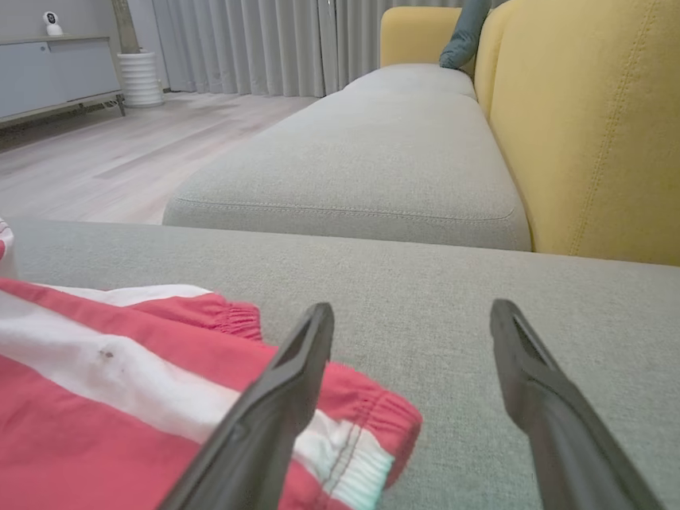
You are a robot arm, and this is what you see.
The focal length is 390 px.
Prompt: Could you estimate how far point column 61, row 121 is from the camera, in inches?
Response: Roughly 114.0 inches.

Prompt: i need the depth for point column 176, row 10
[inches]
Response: Roughly 144.9 inches.

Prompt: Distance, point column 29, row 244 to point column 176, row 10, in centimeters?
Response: Roughly 401.1 centimeters.

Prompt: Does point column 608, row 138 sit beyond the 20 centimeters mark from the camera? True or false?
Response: True.

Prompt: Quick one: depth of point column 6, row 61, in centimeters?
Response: Roughly 225.5 centimeters.

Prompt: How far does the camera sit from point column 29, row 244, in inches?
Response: Roughly 16.1 inches.

